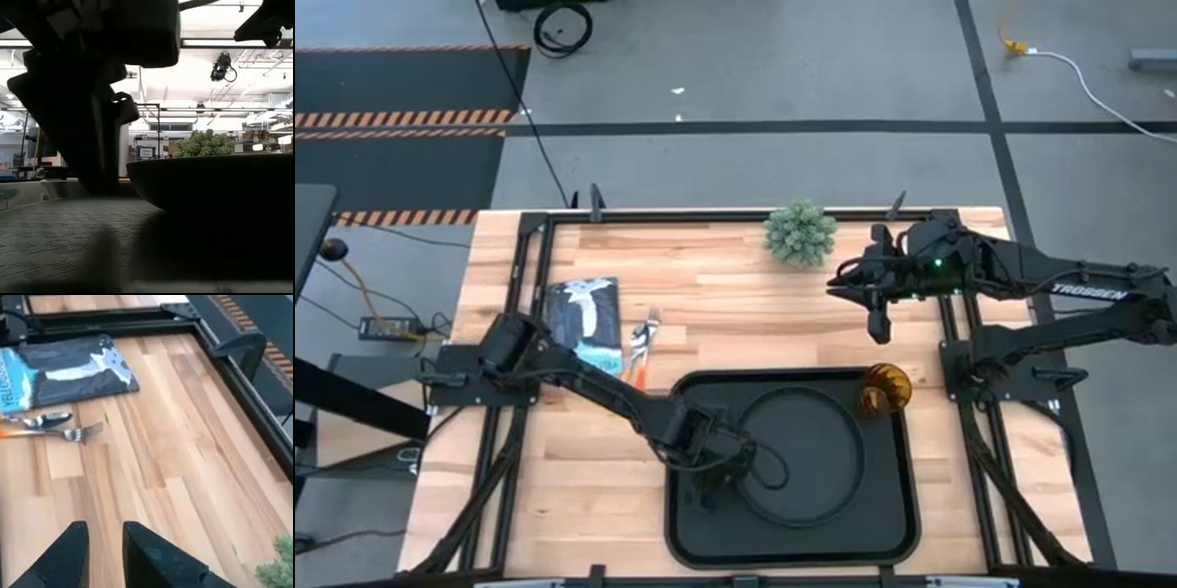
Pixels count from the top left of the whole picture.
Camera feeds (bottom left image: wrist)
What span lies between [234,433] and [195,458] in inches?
3.24

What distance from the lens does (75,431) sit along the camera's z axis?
525 millimetres

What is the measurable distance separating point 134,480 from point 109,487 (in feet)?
0.111

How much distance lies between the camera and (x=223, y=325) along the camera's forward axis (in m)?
2.759

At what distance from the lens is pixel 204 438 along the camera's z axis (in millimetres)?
561

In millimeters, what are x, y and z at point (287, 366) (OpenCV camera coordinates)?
(802, -430, 2473)

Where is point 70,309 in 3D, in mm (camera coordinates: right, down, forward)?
(-152, -260, 764)

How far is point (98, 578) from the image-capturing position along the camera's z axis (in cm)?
38.2

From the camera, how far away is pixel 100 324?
0.726 meters

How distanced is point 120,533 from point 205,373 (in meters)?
0.353

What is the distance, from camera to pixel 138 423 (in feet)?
1.841

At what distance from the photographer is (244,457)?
1.791 feet

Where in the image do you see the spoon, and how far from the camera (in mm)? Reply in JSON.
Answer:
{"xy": [3, 414], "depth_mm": 524}

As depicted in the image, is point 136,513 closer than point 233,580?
No

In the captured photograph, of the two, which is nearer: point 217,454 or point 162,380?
point 217,454

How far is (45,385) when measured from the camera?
1.907ft

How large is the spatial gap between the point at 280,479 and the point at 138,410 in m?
0.212

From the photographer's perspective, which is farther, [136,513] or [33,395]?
[33,395]
